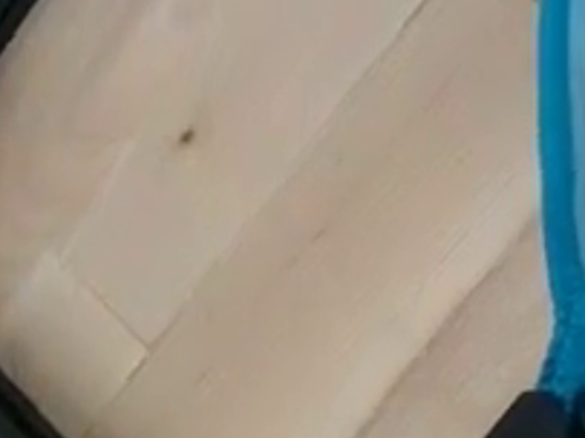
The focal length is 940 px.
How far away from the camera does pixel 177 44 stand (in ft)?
0.954

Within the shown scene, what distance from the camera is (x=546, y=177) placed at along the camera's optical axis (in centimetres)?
23.5

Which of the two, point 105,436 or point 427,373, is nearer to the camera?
point 427,373

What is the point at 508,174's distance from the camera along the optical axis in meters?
0.244

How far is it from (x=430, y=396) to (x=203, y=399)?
2.79 inches

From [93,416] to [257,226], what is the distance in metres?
0.081

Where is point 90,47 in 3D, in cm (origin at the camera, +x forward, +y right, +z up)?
(30.3, -5.9, 5.1)

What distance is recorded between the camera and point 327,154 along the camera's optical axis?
26.8 centimetres

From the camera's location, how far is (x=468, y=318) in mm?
248

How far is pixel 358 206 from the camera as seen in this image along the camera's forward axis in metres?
0.264

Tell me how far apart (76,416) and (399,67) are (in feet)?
0.481

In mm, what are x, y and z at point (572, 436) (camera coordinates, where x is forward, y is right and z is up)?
(88, 27, -21)

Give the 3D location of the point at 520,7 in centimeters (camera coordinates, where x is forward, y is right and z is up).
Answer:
(24.5, 6.1, 5.6)

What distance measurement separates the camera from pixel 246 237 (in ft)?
0.914

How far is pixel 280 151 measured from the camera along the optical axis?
10.82 inches

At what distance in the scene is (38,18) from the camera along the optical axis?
31.2 centimetres

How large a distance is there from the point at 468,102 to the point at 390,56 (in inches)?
1.03

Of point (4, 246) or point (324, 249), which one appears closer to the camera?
point (324, 249)

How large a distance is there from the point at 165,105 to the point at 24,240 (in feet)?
0.210

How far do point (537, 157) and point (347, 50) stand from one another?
0.063m
